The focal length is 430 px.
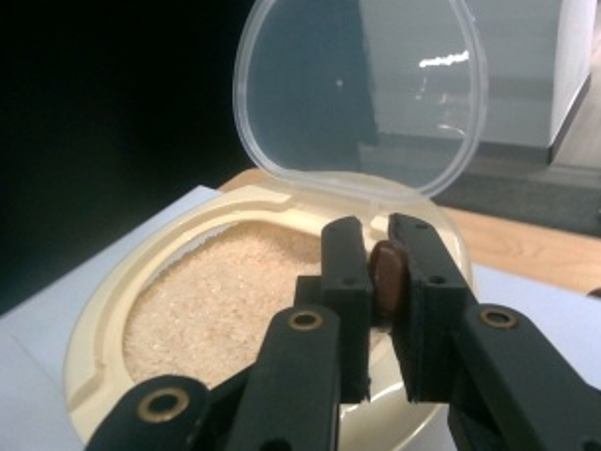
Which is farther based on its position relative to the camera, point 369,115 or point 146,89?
point 146,89

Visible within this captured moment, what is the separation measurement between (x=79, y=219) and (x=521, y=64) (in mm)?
1566

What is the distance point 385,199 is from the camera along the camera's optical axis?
0.225 meters

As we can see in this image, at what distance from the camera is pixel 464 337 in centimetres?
6.9

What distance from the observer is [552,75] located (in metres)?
1.509

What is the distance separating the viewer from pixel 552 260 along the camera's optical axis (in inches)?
15.66

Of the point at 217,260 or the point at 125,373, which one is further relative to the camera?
the point at 217,260

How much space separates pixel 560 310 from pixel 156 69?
3.735 ft

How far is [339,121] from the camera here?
24.0 centimetres

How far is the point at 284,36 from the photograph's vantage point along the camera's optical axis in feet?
0.830

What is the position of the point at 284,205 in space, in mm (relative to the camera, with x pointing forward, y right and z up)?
(265, -9, 12)

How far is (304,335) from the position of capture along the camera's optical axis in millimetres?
68

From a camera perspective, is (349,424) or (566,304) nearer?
(349,424)

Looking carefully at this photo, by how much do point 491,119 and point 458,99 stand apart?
5.820 ft

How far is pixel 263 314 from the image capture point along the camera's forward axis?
223 mm

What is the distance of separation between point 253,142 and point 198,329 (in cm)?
13.0

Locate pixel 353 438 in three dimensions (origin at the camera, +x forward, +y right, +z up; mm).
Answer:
(141, 18, -71)

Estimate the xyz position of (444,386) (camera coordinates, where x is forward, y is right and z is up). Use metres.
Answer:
(0.078, 0.027, -0.031)

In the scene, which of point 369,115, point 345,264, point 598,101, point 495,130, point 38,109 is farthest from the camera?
point 598,101

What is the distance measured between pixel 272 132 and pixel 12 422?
1.104 feet

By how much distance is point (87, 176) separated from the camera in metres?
1.111

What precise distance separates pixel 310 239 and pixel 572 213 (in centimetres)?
149.5

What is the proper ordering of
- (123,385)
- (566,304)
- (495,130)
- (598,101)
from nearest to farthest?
1. (123,385)
2. (566,304)
3. (495,130)
4. (598,101)
